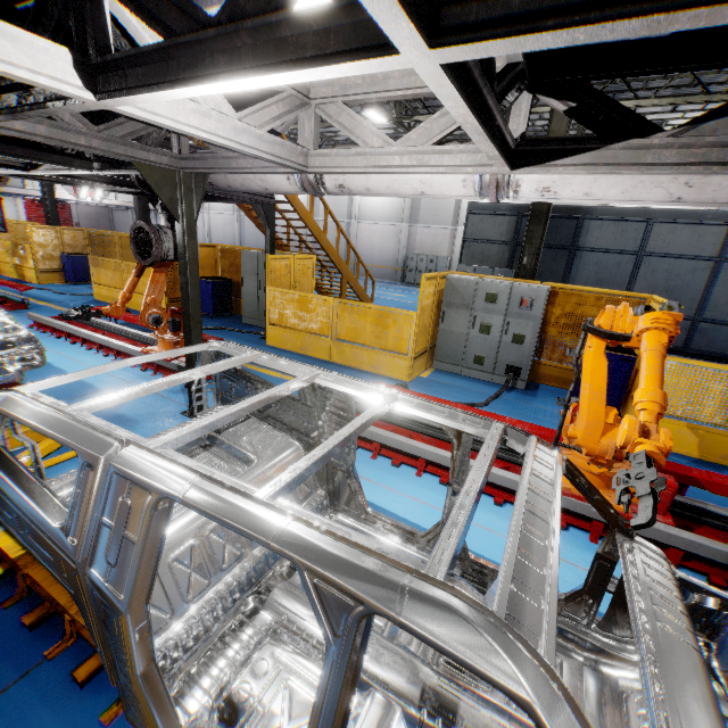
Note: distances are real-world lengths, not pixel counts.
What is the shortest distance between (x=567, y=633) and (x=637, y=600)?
1075 mm

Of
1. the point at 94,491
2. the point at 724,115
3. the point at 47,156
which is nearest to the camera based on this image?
the point at 94,491

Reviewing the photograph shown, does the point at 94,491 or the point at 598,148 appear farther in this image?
the point at 598,148

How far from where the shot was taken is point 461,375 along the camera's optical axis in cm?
843

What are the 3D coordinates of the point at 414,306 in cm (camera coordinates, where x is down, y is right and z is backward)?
(-273, 241, -1733)

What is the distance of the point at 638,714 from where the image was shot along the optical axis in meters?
2.01

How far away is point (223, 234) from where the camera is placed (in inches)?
1324

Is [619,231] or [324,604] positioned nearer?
[324,604]

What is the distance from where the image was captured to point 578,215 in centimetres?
1265

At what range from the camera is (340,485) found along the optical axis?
313cm

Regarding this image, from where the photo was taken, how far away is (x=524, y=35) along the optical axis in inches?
43.1

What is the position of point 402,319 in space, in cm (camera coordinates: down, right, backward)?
(-93, 79, -751)

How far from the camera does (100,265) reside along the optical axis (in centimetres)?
1227

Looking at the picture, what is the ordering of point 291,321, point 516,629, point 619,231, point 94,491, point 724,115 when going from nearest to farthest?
1. point 516,629
2. point 94,491
3. point 724,115
4. point 291,321
5. point 619,231

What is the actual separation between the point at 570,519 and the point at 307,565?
12.8 ft

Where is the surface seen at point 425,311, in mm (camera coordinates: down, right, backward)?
(-1124, 1318, -7738)

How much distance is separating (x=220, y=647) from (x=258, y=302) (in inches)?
384

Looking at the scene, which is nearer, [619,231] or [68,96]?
[68,96]

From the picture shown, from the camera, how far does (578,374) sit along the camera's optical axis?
11.7 feet

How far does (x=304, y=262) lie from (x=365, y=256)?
18120 mm

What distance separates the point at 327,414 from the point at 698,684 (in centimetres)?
238

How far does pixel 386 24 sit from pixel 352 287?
12600 millimetres

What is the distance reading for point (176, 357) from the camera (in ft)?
22.2
